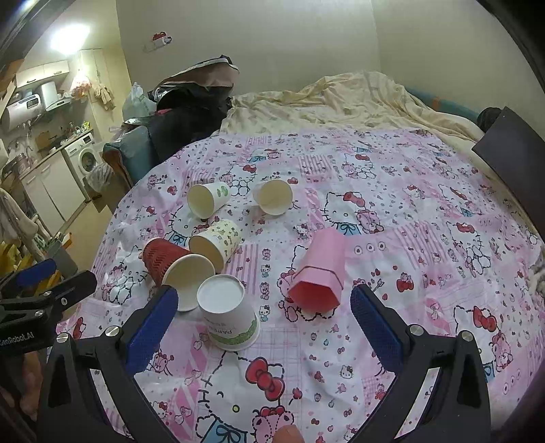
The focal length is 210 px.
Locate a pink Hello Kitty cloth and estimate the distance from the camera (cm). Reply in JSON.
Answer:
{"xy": [374, 204], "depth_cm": 39.0}

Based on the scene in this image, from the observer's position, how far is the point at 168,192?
0.522 m

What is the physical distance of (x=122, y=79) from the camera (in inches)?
82.47

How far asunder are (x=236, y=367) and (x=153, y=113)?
1243 mm

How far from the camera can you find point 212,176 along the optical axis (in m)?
0.557

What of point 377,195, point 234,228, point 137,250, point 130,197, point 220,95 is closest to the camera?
point 234,228

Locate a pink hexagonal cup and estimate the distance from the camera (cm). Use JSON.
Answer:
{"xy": [320, 272], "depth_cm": 24.2}

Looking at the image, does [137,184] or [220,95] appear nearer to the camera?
[137,184]

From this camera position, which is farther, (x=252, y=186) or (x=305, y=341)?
(x=252, y=186)

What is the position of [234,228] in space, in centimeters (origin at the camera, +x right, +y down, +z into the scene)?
(-4.9, 0.4, 34.5)

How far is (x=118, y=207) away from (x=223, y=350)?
0.475 metres

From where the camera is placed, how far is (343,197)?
42.7cm

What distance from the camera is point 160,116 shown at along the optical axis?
695mm

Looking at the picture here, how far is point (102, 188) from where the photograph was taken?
694 millimetres

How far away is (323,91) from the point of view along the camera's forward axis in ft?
3.752

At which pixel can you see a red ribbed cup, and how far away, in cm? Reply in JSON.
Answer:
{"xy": [170, 269], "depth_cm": 23.9}

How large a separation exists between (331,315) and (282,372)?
3.97 inches

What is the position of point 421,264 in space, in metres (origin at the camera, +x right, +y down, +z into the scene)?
(0.251, 0.060, 0.260)

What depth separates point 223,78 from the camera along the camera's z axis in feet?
3.113

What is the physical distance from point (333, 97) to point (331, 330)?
132.2 centimetres
